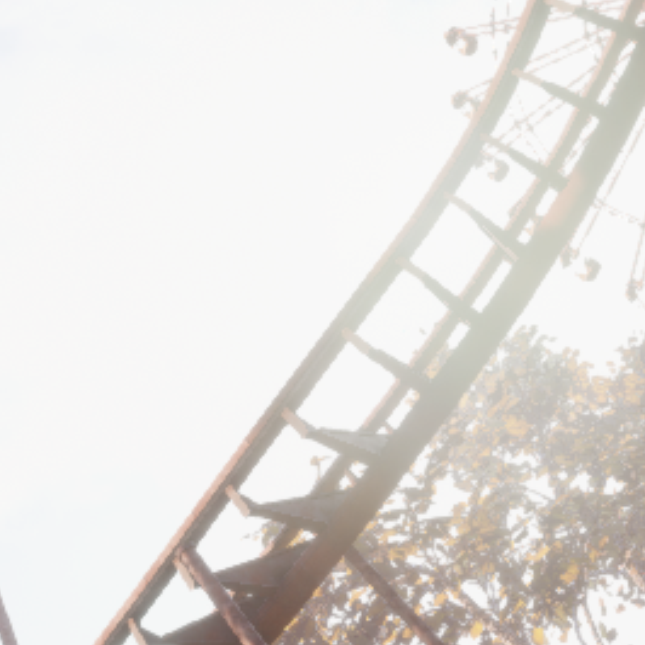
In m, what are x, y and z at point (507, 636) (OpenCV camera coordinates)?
(10.75, 17.11, 46.10)

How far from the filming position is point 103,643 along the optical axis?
9082mm

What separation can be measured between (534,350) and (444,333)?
5058cm

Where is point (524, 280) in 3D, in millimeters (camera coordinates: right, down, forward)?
(2200, -482, 8140)

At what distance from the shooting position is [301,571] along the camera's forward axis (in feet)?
28.7

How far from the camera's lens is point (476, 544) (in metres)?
44.9

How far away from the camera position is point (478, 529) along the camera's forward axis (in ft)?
139

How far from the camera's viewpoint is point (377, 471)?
839 centimetres

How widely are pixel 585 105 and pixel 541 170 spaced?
817mm

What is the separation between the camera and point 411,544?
140 feet

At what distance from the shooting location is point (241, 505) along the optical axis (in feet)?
26.4

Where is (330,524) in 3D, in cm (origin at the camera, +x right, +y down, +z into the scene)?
(16, 204, 861)

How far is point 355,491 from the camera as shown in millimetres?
8494

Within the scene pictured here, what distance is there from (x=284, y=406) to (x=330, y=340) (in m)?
0.77

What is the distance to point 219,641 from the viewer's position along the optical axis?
920 cm

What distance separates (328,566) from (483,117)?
4.94 meters

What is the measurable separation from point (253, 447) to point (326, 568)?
5.46ft

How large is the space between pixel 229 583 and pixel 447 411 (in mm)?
2818
